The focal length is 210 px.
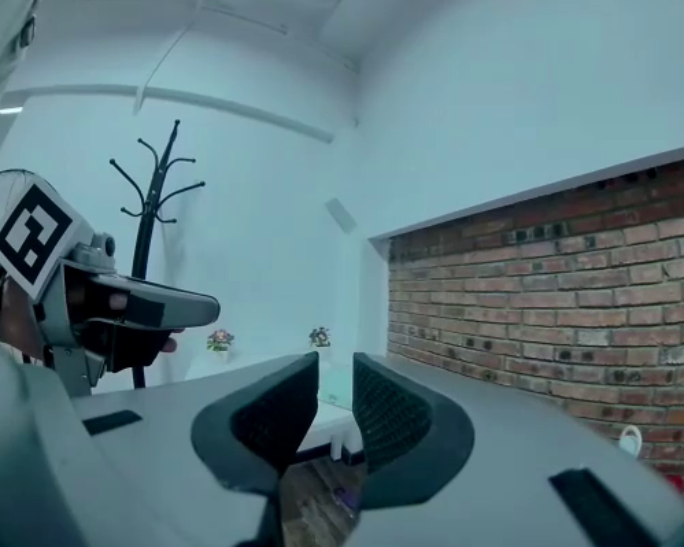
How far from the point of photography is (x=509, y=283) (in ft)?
2.174

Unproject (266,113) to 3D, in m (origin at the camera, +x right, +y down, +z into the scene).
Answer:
(-0.466, -0.982, 1.011)

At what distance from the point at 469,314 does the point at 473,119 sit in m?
0.798

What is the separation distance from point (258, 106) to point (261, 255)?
3.045 ft

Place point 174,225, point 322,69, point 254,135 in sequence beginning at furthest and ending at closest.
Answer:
1. point 322,69
2. point 254,135
3. point 174,225

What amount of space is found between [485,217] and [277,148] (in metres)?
1.193

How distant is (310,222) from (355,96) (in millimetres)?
1219

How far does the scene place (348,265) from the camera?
49.61 inches

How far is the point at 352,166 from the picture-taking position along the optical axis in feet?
3.954

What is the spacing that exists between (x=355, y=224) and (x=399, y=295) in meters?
0.487

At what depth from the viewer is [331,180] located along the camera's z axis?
48.31 inches

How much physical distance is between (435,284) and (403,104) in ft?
3.347

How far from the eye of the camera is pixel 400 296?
115.2cm

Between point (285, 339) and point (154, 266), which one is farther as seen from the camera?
point (285, 339)

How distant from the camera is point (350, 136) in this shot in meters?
1.217

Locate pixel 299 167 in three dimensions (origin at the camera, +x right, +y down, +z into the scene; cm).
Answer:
(-26.6, -65.8, 117.5)

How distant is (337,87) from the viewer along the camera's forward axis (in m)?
1.280

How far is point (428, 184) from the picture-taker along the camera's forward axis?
32.55 inches

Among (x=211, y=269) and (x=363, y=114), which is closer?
(x=211, y=269)

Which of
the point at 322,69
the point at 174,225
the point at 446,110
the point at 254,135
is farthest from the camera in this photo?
the point at 322,69

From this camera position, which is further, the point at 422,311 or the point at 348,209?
the point at 348,209

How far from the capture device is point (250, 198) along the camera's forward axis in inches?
40.12

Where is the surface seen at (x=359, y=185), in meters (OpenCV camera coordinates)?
(0.113, -0.548, 1.218)
